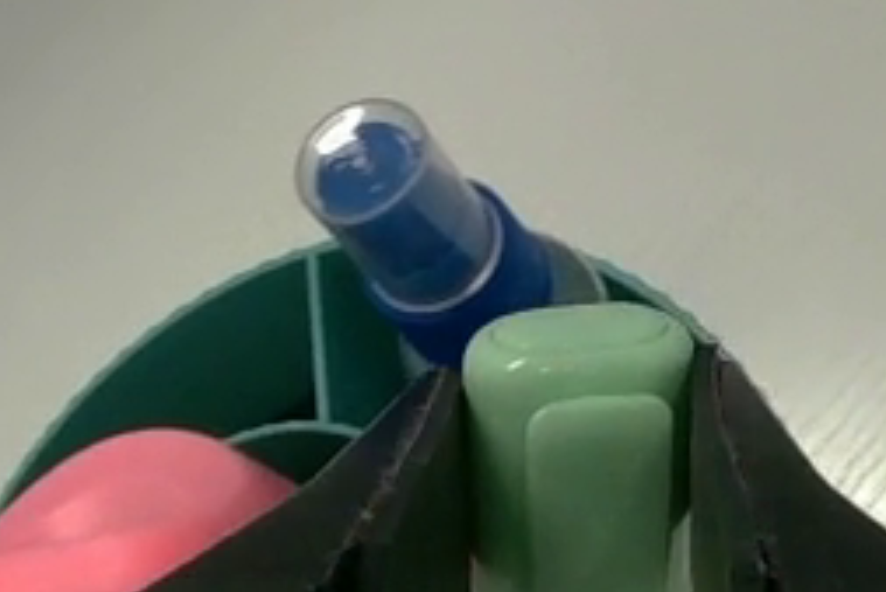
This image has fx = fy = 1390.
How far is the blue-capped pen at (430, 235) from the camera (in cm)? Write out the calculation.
Physical span ≈ 1.9 cm
Edge pixels: (372, 294), (481, 185)
Span in the image = √((481 − 372)² + (294 − 185)²) = 154 px
Distance from the camera = focal length × physical span ÷ span in the image = 1390 × 1.9 ÷ 154 = 17.1 cm
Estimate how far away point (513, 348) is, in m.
0.135
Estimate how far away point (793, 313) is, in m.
0.317
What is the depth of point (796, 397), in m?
0.307
